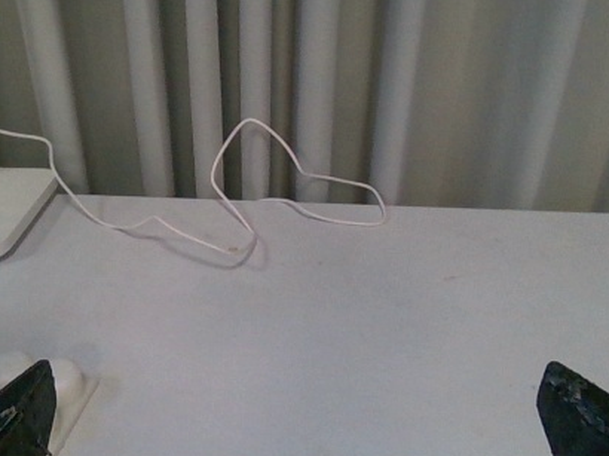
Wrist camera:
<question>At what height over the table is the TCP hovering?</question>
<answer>The tool tip's height over the table is 19.8 centimetres.</answer>
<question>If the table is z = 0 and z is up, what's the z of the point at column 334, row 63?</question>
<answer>Relative to the table, the height of the point at column 334, row 63 is 12.6 centimetres.</answer>
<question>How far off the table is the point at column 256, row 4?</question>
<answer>Measured up from the table, the point at column 256, row 4 is at 17.9 centimetres.</answer>
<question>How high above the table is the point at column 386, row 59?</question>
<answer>Relative to the table, the height of the point at column 386, row 59 is 12.9 centimetres.</answer>
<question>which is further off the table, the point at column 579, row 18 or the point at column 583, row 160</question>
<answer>Of the point at column 579, row 18 and the point at column 583, row 160, the point at column 579, row 18 is higher.</answer>
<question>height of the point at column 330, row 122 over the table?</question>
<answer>Relative to the table, the height of the point at column 330, row 122 is 7.1 centimetres.</answer>
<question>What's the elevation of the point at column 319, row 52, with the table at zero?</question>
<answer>The point at column 319, row 52 is 13.8 centimetres above the table.</answer>
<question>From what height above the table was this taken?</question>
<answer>The lens's height over the table is 27.0 centimetres.</answer>
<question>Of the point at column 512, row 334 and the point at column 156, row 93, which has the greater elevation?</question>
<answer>The one that's higher is the point at column 156, row 93.</answer>
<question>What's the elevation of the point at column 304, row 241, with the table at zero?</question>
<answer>Relative to the table, the height of the point at column 304, row 241 is 0.0 centimetres.</answer>
